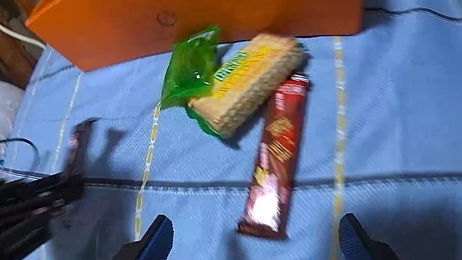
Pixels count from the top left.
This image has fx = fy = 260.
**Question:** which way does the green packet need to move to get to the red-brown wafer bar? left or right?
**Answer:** right

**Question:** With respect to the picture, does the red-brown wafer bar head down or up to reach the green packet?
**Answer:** up

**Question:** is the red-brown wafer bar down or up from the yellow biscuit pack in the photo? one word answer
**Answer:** down

